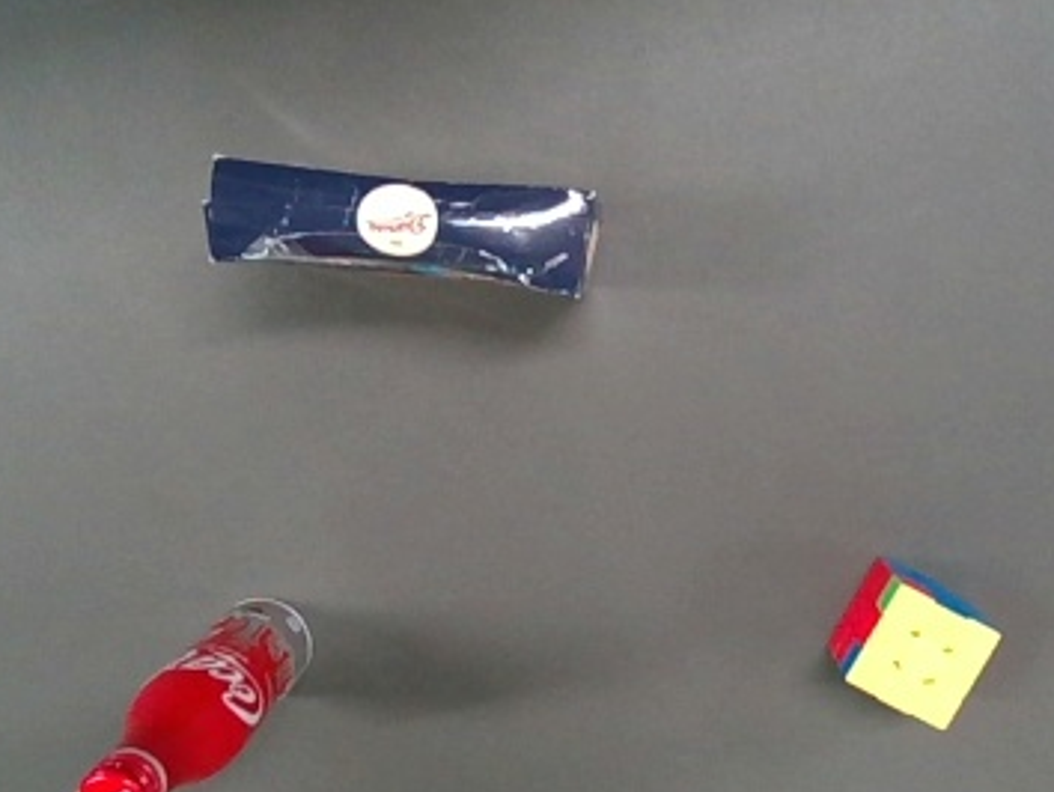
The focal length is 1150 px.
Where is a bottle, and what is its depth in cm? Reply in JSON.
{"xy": [206, 701], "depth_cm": 50.6}
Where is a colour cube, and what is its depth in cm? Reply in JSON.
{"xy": [915, 647], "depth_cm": 56.0}
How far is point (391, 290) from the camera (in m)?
0.592
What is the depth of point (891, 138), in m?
0.576
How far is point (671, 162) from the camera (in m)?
0.579
